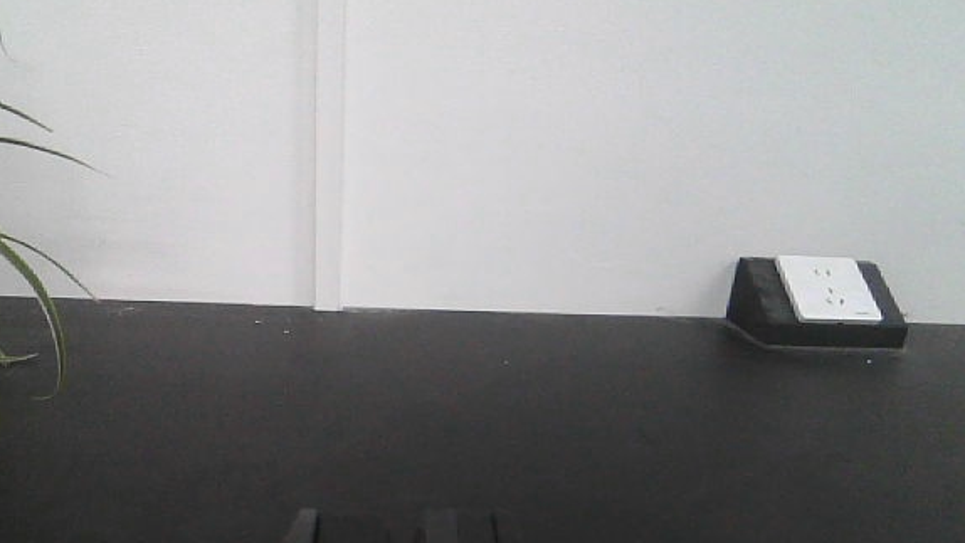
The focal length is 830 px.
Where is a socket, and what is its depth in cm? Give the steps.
Position in the image: (822, 296)
Edges: (785, 289), (870, 289)
Span in the image = 870 - 785 = 85 px
Physical span ≈ 8.9 cm
Depth = focal length · physical span / span in the image = 830 · 8.9 / 85 = 86.9 cm
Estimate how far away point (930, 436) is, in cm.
63.0
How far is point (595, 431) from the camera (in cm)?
60.6
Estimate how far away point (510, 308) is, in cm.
88.3
